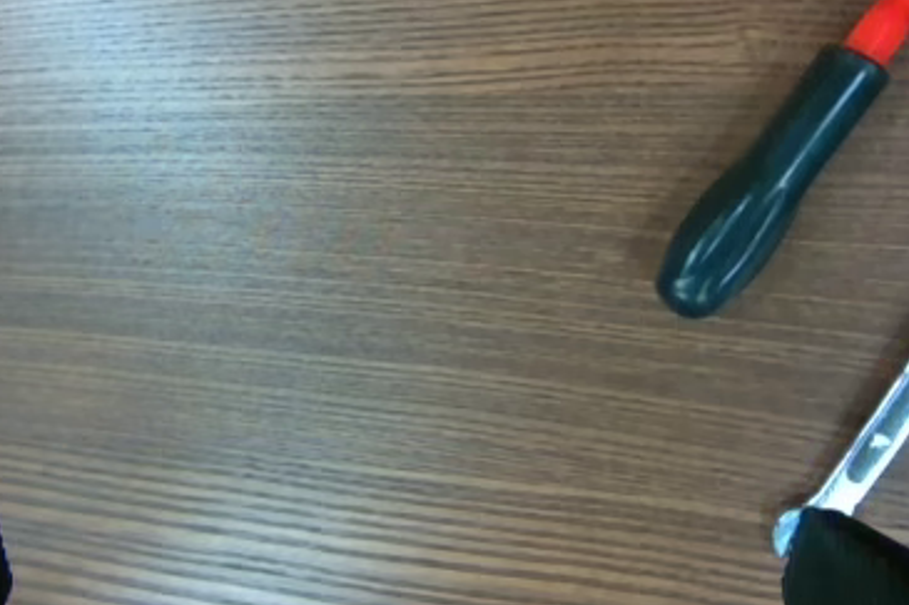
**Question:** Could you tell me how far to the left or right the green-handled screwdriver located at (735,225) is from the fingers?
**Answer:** right by 8.5 cm

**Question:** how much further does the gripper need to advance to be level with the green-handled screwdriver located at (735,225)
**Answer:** 11.5 cm

